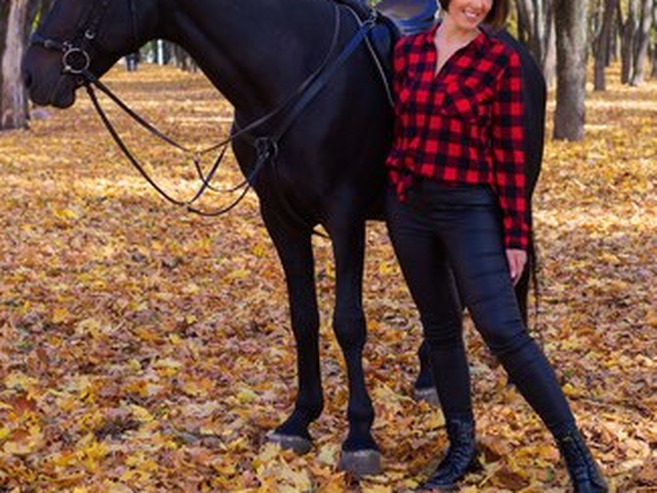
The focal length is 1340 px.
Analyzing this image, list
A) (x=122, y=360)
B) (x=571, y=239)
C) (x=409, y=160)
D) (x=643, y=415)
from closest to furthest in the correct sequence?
1. (x=409, y=160)
2. (x=643, y=415)
3. (x=122, y=360)
4. (x=571, y=239)

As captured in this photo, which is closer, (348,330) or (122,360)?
(348,330)

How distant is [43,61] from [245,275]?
542cm

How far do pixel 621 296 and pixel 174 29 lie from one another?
5.13 meters

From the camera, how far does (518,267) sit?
206 inches

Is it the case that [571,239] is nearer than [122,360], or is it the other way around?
[122,360]

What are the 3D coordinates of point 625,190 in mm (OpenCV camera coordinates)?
(3483, -651, 15674)

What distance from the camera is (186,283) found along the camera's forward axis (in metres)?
10.6

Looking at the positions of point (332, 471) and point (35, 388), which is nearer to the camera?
point (332, 471)

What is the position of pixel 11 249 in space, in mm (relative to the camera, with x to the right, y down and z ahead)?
(-2776, 25, 11821)

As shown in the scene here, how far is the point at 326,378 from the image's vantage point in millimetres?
7639

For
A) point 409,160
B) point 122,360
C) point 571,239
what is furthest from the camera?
point 571,239

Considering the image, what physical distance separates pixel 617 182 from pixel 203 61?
1134 cm

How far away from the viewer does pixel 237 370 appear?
7.81 metres

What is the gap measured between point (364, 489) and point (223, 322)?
3588 mm

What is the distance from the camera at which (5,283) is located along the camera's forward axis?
10.4 metres

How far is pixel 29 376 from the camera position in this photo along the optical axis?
763 cm

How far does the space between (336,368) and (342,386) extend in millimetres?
499

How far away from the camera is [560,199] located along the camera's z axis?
15.2m

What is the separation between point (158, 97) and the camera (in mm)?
40624

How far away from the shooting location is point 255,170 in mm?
5761

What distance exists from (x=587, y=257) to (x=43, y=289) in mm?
4577

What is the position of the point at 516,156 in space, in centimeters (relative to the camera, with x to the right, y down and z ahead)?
(74, -35, 523)
